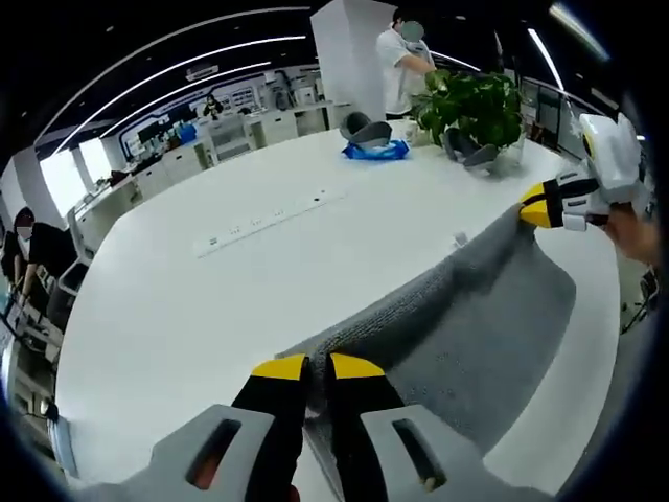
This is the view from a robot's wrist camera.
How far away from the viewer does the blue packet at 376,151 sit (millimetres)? The camera is 519 millimetres from the blue packet at 376,151.
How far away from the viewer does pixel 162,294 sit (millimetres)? The camera is 270 millimetres from pixel 162,294.
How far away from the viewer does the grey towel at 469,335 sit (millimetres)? The camera is 168 millimetres from the grey towel at 469,335.
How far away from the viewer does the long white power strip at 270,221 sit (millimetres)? The camera is 370 millimetres from the long white power strip at 270,221.
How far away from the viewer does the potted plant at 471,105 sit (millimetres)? The camera is 386 millimetres from the potted plant at 471,105.
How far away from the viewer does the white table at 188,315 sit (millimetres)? The camera is 236 millimetres from the white table at 188,315.
